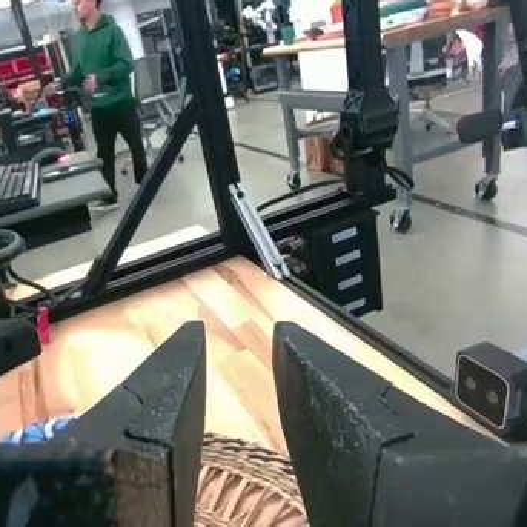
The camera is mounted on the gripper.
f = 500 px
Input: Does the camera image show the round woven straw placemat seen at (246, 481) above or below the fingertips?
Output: below
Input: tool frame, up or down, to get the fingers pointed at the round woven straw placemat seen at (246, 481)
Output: down
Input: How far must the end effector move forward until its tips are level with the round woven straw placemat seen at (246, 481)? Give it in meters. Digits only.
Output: 0.183
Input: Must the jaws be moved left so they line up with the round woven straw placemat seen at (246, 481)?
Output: no
